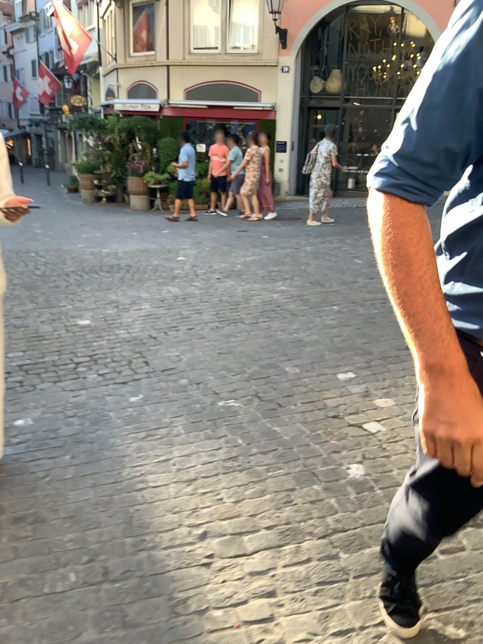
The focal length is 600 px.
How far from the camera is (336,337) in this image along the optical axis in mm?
4340

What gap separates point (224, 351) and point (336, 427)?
4.33 feet

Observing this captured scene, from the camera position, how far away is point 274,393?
338 cm

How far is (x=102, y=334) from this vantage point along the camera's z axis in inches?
180

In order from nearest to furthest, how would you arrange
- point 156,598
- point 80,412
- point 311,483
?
point 156,598, point 311,483, point 80,412

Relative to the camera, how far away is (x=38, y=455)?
2.73m

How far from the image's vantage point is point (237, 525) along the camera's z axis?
2181mm

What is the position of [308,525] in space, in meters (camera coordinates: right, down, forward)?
(0.24, 0.73, 2.18)

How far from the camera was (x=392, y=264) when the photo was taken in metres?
0.94

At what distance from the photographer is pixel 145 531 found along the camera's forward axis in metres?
2.15

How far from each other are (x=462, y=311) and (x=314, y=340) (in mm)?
3275

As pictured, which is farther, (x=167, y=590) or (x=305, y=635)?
(x=167, y=590)

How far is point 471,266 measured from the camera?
3.25ft

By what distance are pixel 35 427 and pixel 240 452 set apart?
1072 millimetres

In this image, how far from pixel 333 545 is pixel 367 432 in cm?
90

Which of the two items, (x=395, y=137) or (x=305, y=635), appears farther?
(x=305, y=635)

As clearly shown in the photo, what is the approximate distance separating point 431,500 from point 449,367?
43 cm

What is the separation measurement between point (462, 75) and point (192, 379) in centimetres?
292

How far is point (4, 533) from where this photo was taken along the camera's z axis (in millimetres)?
2139

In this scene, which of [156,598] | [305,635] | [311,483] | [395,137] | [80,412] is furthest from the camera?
[80,412]

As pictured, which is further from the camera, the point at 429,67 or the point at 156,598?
the point at 156,598

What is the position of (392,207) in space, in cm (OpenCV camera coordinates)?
(24, -18, 94)

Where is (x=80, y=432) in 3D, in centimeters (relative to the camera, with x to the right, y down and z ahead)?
(-79, 54, 295)
